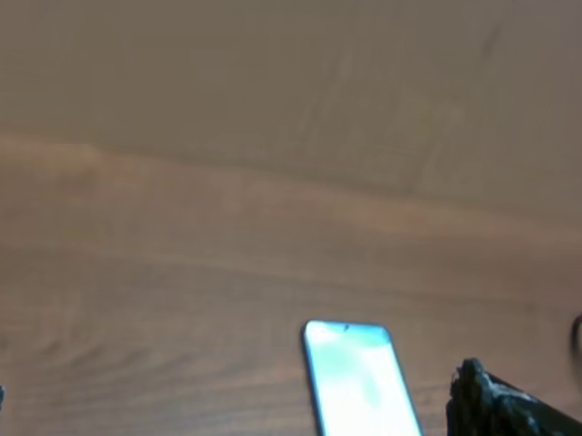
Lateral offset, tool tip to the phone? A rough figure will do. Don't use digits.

Right: four inches.

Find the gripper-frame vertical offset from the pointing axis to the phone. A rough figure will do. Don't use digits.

Down: eight inches.

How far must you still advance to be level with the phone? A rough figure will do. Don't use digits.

Seven inches.

